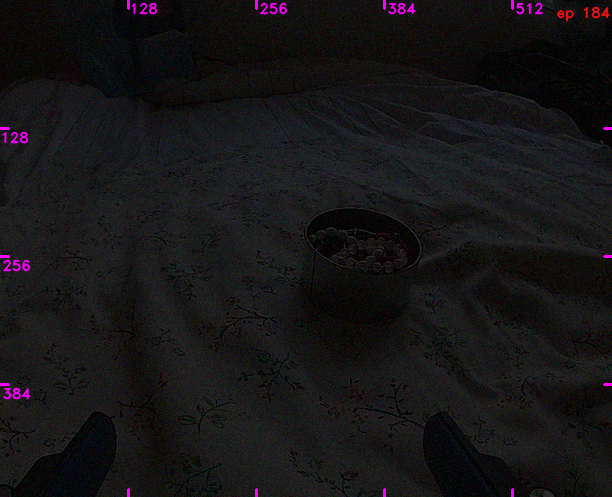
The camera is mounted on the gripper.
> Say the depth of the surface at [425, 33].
106.4 cm
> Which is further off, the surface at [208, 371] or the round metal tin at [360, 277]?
the round metal tin at [360, 277]
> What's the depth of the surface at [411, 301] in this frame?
32.0 cm
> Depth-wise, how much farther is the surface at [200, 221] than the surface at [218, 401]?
18.8 cm
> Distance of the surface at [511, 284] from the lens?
30.5 cm
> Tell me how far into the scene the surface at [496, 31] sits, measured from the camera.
107.0 cm
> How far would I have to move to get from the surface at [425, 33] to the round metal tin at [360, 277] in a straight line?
112.7 cm
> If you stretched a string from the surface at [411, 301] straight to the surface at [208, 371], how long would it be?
18.0 cm
